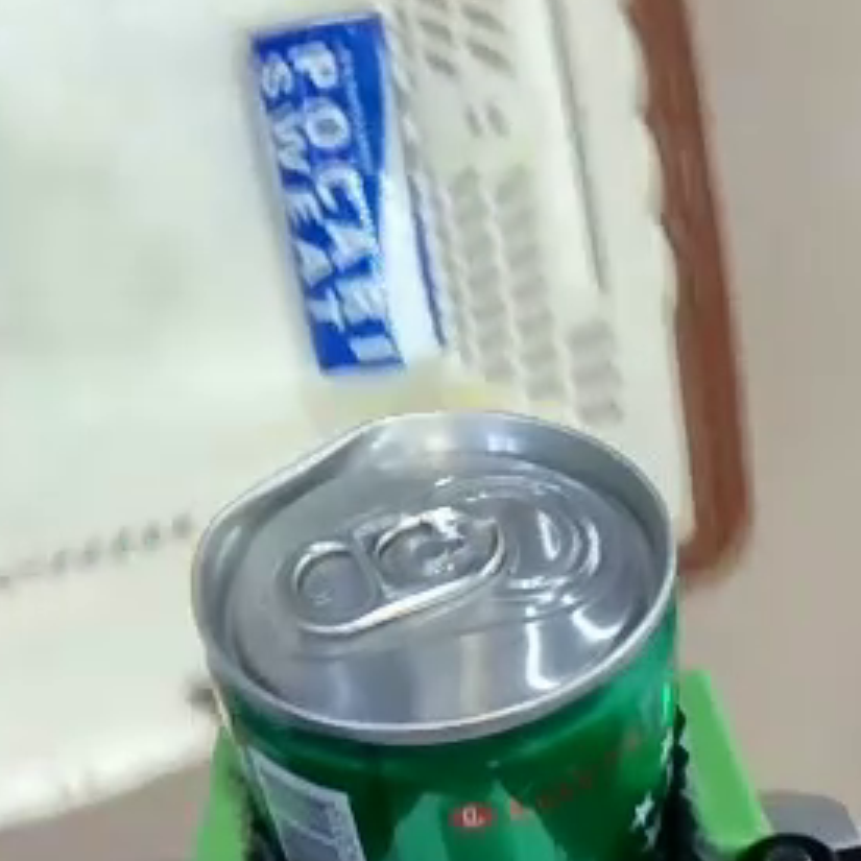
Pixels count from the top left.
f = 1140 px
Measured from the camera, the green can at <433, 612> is 5 inches away.
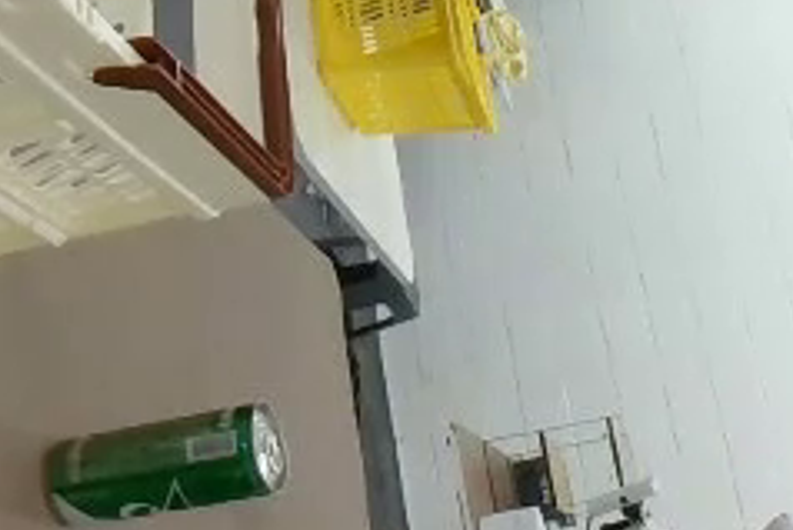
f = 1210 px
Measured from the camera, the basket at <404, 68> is 61 inches away.
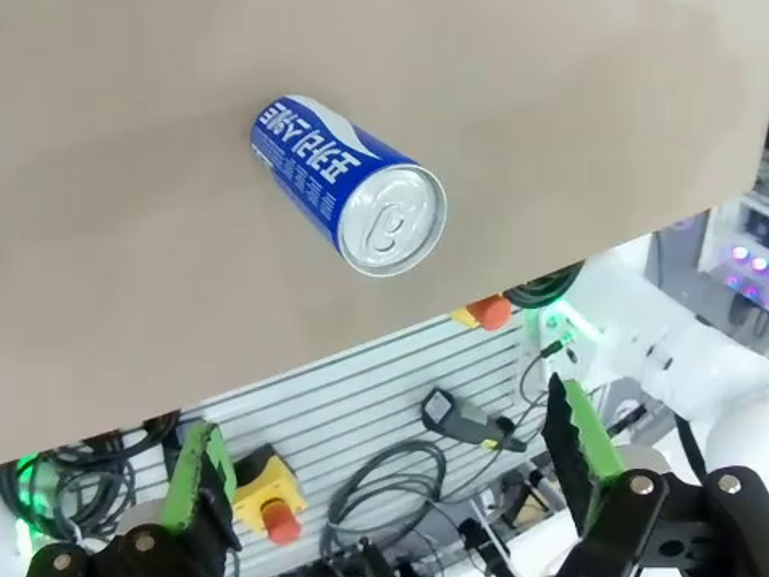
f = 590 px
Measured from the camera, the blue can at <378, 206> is 9 inches away.
